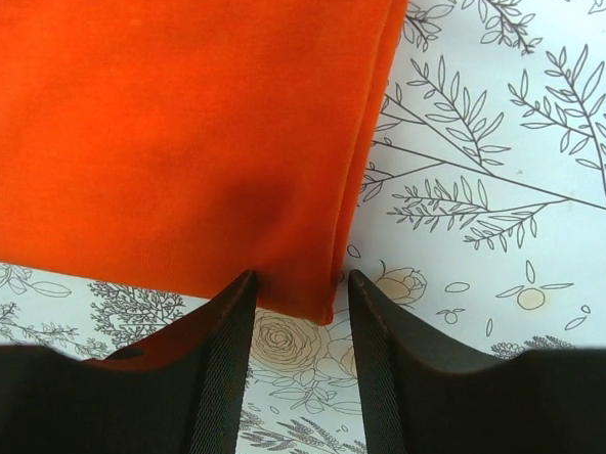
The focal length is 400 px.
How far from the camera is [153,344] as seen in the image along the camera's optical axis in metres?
0.081

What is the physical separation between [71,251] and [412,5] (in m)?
0.144

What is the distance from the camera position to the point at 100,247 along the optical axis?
0.149 meters

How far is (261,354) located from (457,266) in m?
0.092

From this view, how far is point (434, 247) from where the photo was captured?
0.458 feet

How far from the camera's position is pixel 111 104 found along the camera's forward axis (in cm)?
12.4

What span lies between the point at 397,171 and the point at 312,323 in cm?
7.3

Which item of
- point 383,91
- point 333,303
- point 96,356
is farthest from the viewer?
point 96,356

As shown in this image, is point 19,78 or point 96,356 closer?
point 19,78

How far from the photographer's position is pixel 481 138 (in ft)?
0.396

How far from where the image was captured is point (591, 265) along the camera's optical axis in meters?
0.131

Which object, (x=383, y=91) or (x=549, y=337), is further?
(x=549, y=337)

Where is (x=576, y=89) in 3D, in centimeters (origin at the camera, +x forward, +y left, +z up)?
(11.0, -7.6, 3.8)

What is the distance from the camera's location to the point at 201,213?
136 millimetres

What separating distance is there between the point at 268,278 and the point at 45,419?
0.110 metres

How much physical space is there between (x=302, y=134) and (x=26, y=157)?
0.099 m

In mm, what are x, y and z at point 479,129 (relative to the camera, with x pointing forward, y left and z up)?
(120, -53, 29)

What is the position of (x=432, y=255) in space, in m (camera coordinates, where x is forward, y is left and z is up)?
(0.141, -0.045, -0.010)

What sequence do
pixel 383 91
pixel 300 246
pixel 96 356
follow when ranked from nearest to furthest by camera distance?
pixel 383 91, pixel 300 246, pixel 96 356

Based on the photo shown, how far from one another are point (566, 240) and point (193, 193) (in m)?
0.123

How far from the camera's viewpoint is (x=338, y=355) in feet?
0.558

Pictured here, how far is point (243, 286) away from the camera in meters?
0.125

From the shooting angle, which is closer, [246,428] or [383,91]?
[383,91]
